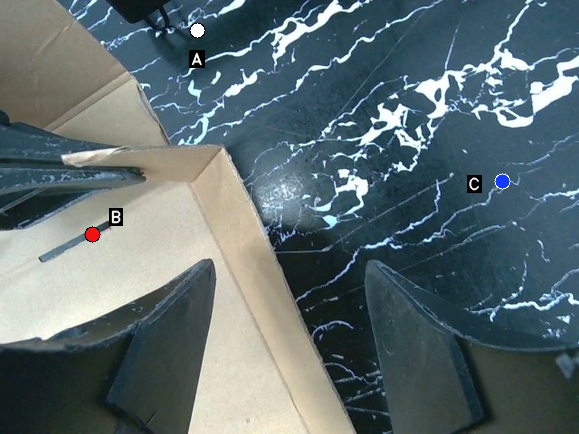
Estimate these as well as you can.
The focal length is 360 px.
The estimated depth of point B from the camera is 20.9 cm.
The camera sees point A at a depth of 28.9 cm.
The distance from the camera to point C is 22.2 cm.
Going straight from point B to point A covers 18.8 cm.
